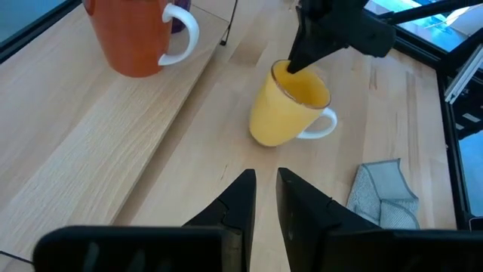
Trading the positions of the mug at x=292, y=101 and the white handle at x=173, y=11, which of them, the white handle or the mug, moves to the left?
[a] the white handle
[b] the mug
[b]
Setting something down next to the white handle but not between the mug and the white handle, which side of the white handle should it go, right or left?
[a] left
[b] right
[a]
